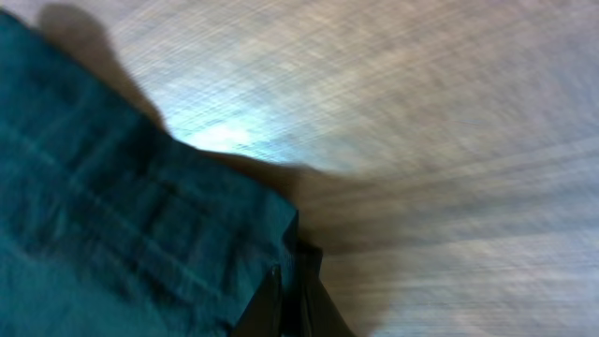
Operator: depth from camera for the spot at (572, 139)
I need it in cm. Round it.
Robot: 9cm
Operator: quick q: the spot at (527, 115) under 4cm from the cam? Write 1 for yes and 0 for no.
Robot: 0
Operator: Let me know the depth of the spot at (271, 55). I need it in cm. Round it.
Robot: 12cm
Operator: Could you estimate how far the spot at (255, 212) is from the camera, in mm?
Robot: 133mm
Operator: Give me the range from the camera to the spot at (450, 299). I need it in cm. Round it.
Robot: 11cm
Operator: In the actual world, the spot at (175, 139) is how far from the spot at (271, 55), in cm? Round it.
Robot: 7cm
